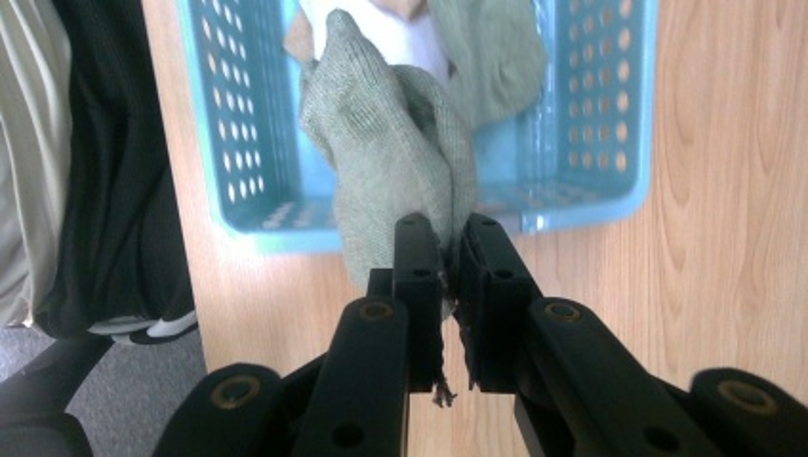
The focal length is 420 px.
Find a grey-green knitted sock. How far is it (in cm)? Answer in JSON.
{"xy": [486, 27], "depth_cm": 22.7}
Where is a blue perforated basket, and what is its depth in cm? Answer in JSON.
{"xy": [565, 155], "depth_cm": 26.7}
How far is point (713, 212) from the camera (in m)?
0.30
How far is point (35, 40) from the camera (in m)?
0.24
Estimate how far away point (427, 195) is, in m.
0.10
